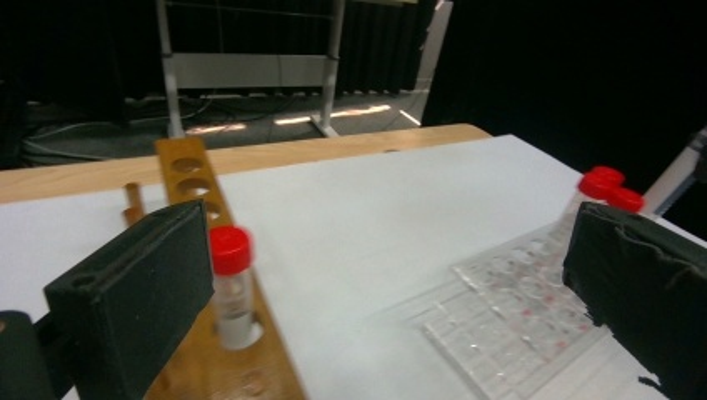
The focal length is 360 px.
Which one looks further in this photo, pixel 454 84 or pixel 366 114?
pixel 366 114

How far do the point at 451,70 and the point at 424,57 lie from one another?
1.297 meters

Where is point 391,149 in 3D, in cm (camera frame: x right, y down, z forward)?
(6.0, -8.3, 58.5)

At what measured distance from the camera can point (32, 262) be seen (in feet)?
0.906

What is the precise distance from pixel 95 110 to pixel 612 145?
187.3 cm

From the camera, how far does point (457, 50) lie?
1452mm

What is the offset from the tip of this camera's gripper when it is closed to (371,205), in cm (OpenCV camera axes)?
(1.0, -0.2, 29.8)

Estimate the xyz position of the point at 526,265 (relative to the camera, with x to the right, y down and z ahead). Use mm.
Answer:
(124, 47, 259)

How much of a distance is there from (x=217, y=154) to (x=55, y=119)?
1.680m

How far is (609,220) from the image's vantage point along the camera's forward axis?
7.5 centimetres

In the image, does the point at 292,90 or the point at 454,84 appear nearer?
the point at 454,84

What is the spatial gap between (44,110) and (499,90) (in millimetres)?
2046

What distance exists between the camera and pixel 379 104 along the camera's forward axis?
2.468 meters

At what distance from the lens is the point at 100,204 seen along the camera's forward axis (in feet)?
1.124

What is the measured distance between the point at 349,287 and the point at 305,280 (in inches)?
1.46

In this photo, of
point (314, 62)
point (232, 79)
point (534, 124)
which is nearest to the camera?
point (534, 124)

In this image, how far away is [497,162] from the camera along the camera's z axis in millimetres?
559

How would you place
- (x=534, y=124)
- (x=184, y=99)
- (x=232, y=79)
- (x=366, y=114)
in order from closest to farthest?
(x=534, y=124) < (x=232, y=79) < (x=184, y=99) < (x=366, y=114)

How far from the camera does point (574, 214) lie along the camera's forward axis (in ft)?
0.900

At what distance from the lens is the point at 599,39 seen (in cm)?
101.6

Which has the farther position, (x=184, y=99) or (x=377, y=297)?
(x=184, y=99)

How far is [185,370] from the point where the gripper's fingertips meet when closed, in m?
0.106

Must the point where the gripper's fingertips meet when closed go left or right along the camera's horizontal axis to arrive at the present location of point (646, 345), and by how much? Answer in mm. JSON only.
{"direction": "right", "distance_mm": 45}

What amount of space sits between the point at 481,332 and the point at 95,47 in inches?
63.21

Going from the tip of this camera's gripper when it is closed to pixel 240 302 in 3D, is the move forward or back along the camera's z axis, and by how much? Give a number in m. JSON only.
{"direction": "forward", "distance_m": 0.039}

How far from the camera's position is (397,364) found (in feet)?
0.841

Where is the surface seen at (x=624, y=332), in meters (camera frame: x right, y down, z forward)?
(0.054, 0.026, 0.071)
